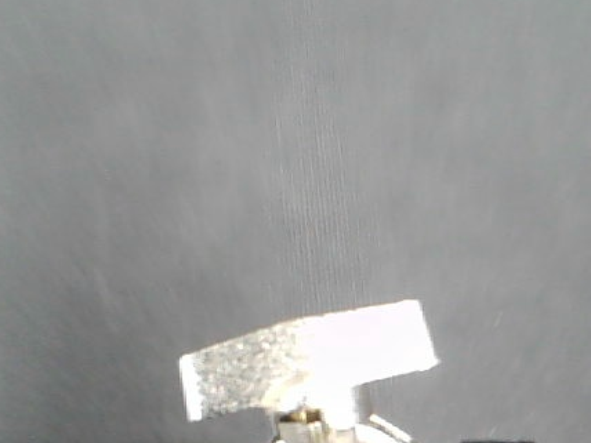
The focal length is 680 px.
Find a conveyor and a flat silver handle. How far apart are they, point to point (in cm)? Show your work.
Conveyor: pixel (308, 159), depth ~ 34.2 cm
Flat silver handle: pixel (305, 358), depth ~ 10.5 cm
Difference across the image ~ 7.8 cm
Depth difference = 34.2 - 10.5 = 23.7 cm
Total distance = sqrt(difference across the image**2 + depth difference**2) = sqrt(7.8**2 + 23.7**2) = 25.0 cm
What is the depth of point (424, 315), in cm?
31.6
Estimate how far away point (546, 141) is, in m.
0.34
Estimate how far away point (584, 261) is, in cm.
32.2
